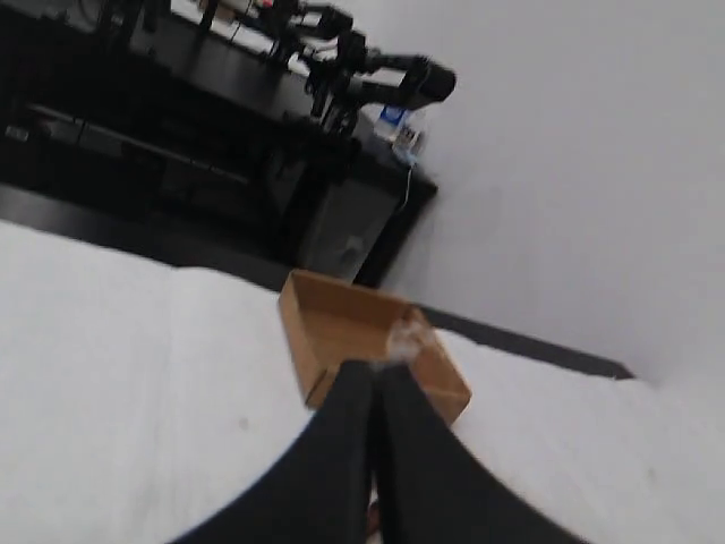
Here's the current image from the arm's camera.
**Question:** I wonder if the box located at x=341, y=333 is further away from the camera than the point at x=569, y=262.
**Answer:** no

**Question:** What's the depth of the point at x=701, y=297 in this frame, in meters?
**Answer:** ~0.822 meters

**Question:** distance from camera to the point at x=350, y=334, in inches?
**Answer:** ~23.3 inches

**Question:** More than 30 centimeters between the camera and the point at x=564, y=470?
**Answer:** yes

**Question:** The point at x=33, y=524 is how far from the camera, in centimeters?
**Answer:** ~27.8 centimeters

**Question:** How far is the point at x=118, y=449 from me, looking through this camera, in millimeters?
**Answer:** ~340 millimeters

